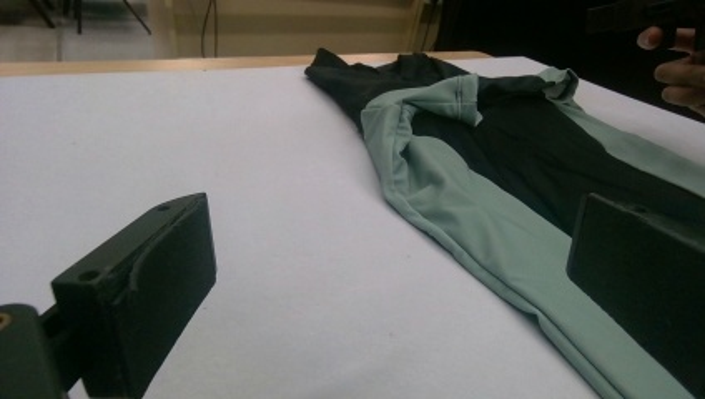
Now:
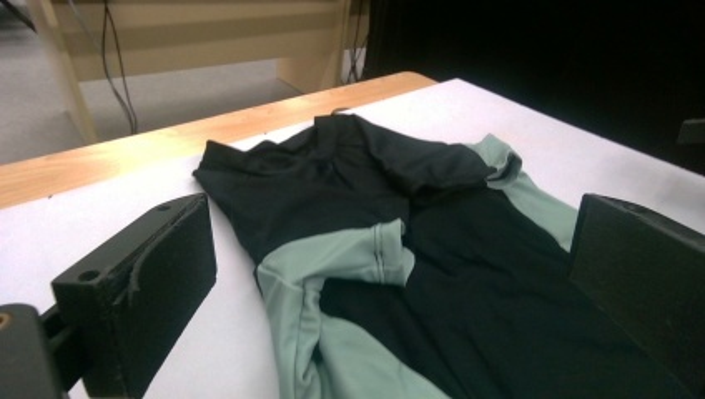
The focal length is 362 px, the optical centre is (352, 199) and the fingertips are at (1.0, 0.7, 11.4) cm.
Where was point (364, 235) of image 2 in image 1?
[449, 80]
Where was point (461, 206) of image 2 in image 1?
[521, 109]
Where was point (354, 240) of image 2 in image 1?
[441, 82]
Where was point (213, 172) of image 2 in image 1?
[324, 67]
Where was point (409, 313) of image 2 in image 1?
[477, 146]
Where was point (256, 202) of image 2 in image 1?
[359, 79]
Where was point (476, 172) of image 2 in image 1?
[536, 85]
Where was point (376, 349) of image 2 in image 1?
[452, 152]
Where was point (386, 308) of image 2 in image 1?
[460, 135]
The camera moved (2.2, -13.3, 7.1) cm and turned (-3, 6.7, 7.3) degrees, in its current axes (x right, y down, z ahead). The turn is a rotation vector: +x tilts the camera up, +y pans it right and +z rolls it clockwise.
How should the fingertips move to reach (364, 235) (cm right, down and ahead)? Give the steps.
Match in image 1: (449, 80)
Lens distortion: small
Corrected for the turn = (449, 80) rotated by (3, -6.7, -7.3) degrees = (389, 53)
Parallax in y = 53 - 235 = -182 px
Pixels from centre = 53 - 199 = -146 px
Depth = (focal length × move down - pixels from centre × move ahead) / parallax = (362 × (-13.3) - (-146) × 7.1) / (-182) = (-4814.6 - (-1036.6)) / (-182) = -3778 / (-182) = 20.8 cm
Right of the camera = (x - centre x) × depth / focal length = (364 - 352) × 20.8 / 362 = 0.7 cm
Down from the camera = (y - centre y) × depth / focal length = (235 - 199) × 20.8 / 362 = 2.1 cm
From the fingertips = (right, down, depth) - fingertips = (0.7, 2.1, 20.8) - (1.0, 0.7, 11.4) = (-0.3, 1.4, 9.4) cm
Between the fingers? no
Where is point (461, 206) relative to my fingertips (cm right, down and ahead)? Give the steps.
Match in image 1: (521, 109)
Lens distortion: small
Corrected for the turn = (521, 109) rotated by (3, -6.7, -7.3) degrees = (461, 75)
Parallax in y = 75 - 206 = -131 px
Pixels from centre = 75 - 199 = -124 px
Depth = (focal length × move down - pixels from centre × move ahead) / parallax = (362 × (-13.3) - (-124) × 7.1) / (-131) = (-4814.6 - (-880.4)) / (-131) = -3934.2 / (-131) = 30.0 cm
Right of the camera = (x - centre x) × depth / focal length = (461 - 352) × 30.0 / 362 = 9.0 cm
Down from the camera = (y - centre y) × depth / focal length = (206 - 199) × 30.0 / 362 = 0.6 cm
From the fingertips = (right, down, depth) - fingertips = (9.0, 0.6, 30.0) - (1.0, 0.7, 11.4) = (8.0, -0.1, 18.6) cm
Between the fingers? no
